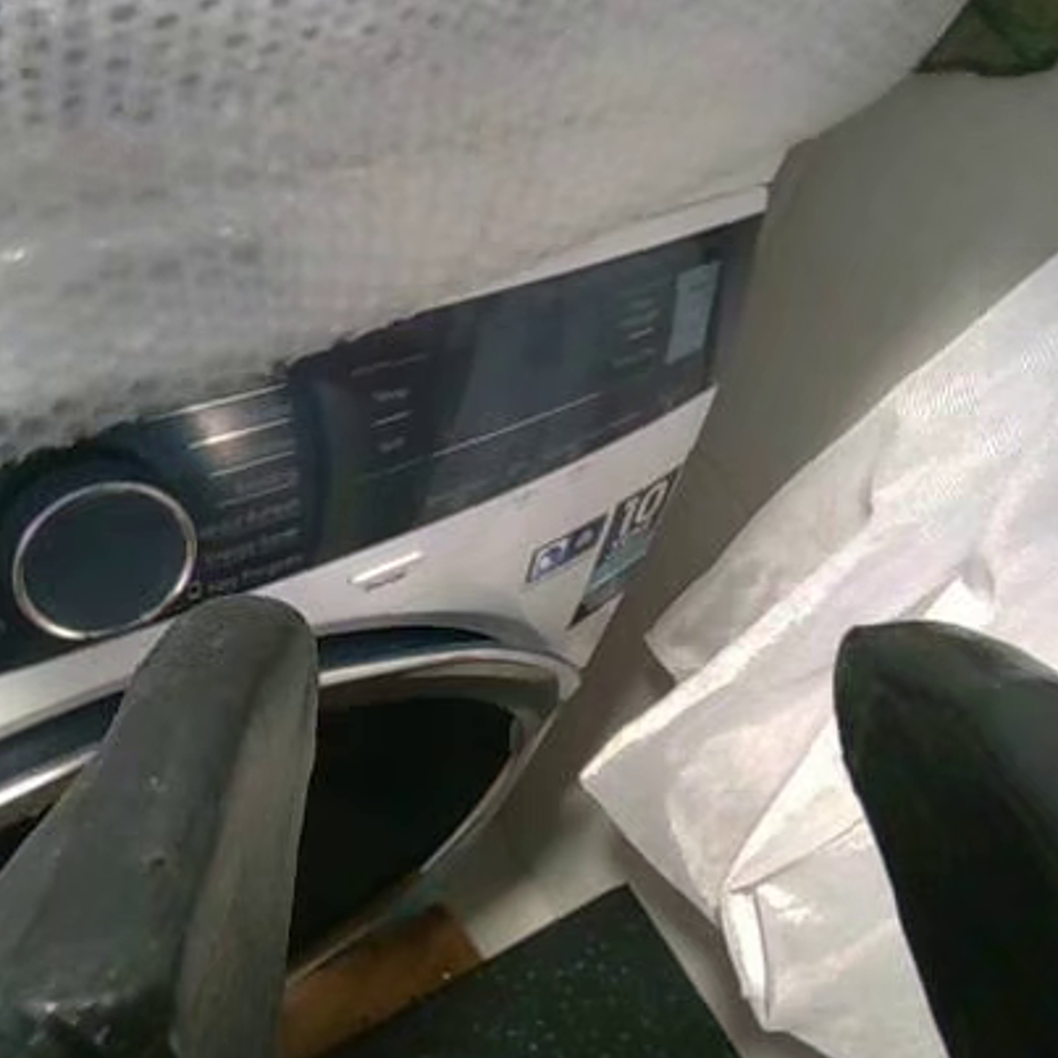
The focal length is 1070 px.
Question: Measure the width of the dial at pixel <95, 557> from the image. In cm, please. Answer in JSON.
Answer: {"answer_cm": 4.9}

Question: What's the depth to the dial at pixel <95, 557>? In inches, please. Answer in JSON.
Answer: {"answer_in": 11.0}

